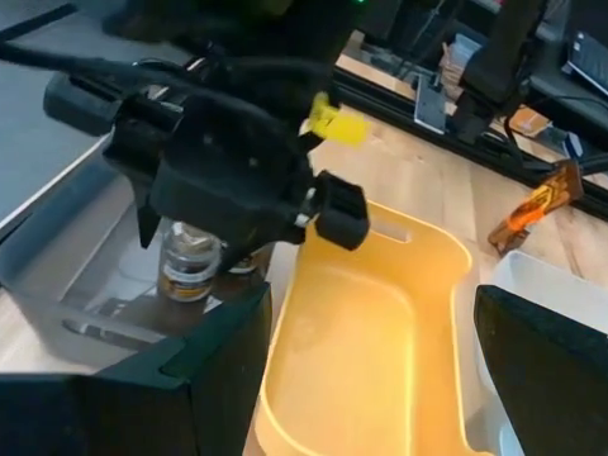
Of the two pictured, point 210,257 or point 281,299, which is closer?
point 210,257

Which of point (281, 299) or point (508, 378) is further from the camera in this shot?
point (281, 299)

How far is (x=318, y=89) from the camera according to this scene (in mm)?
190

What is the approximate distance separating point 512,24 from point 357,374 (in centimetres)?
43.2

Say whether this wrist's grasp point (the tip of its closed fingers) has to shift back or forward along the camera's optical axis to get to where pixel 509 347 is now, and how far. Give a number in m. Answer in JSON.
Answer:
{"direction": "back", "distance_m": 0.025}

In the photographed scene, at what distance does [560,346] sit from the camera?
2.68 inches

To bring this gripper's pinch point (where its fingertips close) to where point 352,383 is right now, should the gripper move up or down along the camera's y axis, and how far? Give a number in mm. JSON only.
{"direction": "down", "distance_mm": 99}

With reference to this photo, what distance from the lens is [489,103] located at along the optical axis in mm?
565

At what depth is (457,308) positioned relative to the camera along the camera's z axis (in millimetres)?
405

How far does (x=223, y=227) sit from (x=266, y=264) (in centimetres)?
17.3

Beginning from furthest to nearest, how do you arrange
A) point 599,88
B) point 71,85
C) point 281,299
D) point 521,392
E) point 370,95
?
point 599,88
point 370,95
point 281,299
point 71,85
point 521,392

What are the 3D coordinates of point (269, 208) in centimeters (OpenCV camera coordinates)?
(-1.4, -0.8, 17.0)

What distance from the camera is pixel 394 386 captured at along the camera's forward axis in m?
0.32

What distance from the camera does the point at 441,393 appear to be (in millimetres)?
291

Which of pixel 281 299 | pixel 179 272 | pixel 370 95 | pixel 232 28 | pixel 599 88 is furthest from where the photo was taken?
pixel 599 88

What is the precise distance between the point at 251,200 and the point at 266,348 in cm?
7.7

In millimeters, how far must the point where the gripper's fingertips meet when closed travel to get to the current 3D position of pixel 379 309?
270

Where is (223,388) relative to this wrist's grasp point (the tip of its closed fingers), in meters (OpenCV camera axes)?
(-0.031, 0.008, -0.035)

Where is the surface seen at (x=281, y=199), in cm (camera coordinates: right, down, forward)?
(-0.9, -1.2, 17.2)

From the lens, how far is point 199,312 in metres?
0.32

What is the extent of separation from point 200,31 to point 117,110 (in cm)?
7.2

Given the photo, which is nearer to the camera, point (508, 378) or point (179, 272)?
point (508, 378)

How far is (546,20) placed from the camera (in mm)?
859

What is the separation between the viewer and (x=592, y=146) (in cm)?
84.0

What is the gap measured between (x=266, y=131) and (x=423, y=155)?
45.5 cm

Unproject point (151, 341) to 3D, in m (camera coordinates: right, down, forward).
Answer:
(-0.082, 0.061, 0.225)

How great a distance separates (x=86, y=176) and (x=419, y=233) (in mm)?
287
